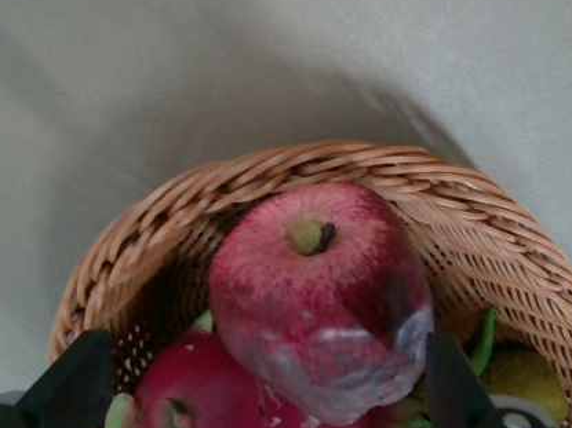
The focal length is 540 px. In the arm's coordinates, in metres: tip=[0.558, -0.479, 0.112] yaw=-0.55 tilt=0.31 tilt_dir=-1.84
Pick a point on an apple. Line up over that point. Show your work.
Apple: pixel (320, 299)
Going straight down, the gripper lands at: (268, 363)
Offset right in the image ≈ 0.017 m
Offset up in the image ≈ 0.021 m
Image right, in the arm's axes = (cos(yaw), sin(yaw)) = (cos(-0.55), sin(-0.55)) = (0.853, -0.523)
Image up, in the arm's axes = (-sin(yaw), cos(yaw)) = (0.523, 0.853)
Move = offset right * image right + offset up * image up = 0.017 * (0.853, -0.523) + 0.021 * (0.523, 0.853) = (0.025, 0.009) m
Target = tip + move = (0.558, -0.479) + (0.025, 0.009) = (0.583, -0.470) m
Distance to move = sqrt(0.025^2 + 0.009^2) = 0.027 m
Already lined up (within 0.02 m)? 0.027 >= 0.02, so no
